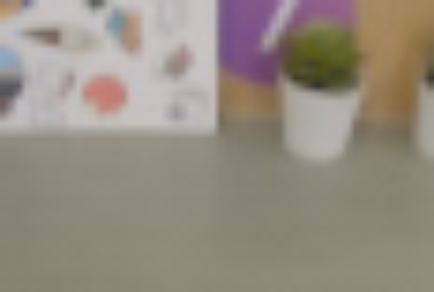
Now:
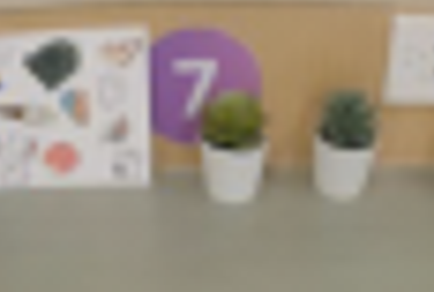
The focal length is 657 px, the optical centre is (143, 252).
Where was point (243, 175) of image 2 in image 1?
[330, 127]
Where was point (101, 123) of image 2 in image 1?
[156, 53]
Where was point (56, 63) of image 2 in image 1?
out of view
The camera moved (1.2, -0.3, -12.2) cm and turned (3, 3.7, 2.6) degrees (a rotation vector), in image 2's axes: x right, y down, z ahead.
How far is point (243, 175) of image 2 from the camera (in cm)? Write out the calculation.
In image 1: (330, 127)
Lens distortion: too large to triangulate
Estimated depth ≈ 57.9 cm
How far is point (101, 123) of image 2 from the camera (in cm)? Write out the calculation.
In image 1: (156, 53)
Lens distortion: too large to triangulate
Estimated depth ≈ 59.8 cm
